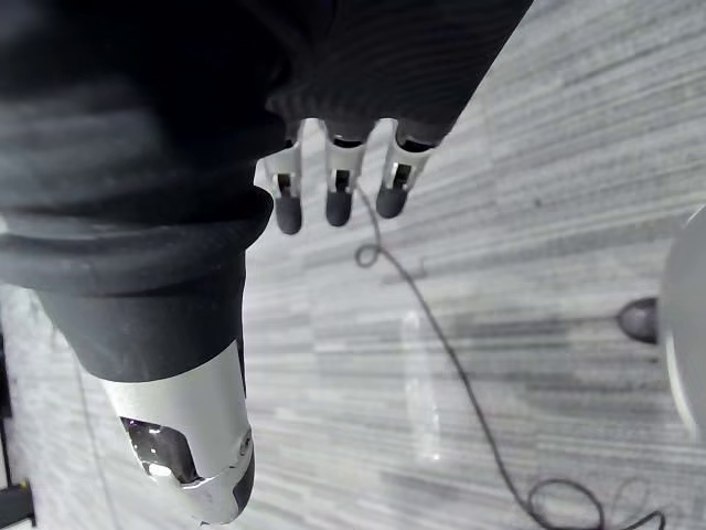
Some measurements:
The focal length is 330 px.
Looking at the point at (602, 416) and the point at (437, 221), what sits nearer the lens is the point at (602, 416).
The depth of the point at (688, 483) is 45.2cm.
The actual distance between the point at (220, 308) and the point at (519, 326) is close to 61.6cm.
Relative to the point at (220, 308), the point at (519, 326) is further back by 51.4cm.
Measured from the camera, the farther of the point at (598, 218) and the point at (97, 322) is the point at (598, 218).
